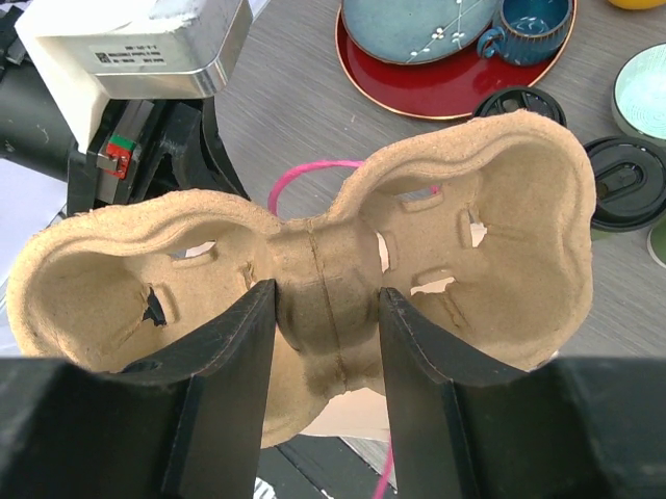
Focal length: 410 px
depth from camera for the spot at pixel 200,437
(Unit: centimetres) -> 6.6 centimetres or so.
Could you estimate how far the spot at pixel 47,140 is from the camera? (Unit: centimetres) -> 16.6 centimetres, roughly.
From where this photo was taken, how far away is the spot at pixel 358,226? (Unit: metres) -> About 0.145 metres from the camera.
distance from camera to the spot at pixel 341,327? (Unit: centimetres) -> I'd say 14.7 centimetres.
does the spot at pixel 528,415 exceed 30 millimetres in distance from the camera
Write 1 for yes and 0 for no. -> 1
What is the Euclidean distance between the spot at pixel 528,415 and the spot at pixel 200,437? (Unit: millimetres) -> 50 millimetres
